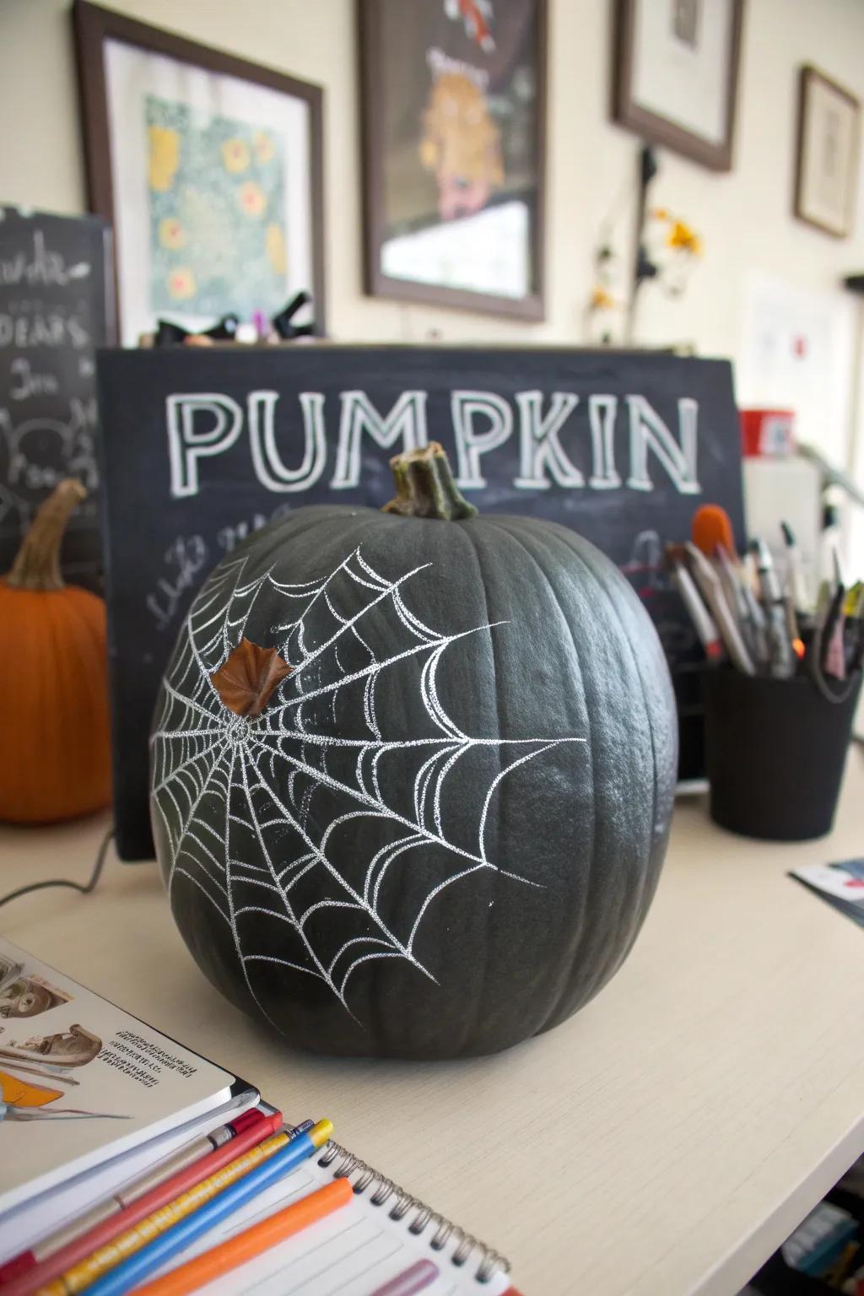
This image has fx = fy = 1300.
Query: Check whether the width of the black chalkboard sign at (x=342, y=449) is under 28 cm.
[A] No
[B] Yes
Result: A
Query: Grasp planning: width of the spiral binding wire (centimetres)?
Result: 1.2 cm
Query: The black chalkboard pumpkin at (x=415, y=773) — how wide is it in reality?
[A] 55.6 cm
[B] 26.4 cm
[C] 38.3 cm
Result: B
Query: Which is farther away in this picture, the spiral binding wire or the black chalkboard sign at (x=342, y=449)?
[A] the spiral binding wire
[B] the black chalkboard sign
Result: B
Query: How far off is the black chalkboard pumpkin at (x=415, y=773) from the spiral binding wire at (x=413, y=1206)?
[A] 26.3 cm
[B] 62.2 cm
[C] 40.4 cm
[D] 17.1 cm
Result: D
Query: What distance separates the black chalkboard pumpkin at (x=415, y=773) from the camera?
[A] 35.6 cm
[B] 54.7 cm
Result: B
